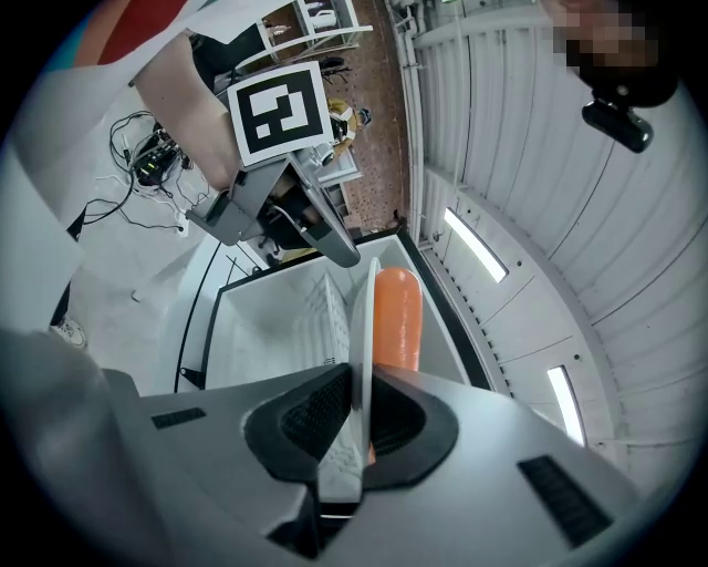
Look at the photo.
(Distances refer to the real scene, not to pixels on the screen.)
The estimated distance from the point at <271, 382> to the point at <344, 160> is 2.1 metres.
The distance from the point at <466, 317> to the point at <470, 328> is 0.2 metres.
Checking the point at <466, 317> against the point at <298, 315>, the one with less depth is the point at <298, 315>.
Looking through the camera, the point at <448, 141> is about 1.7 metres away.
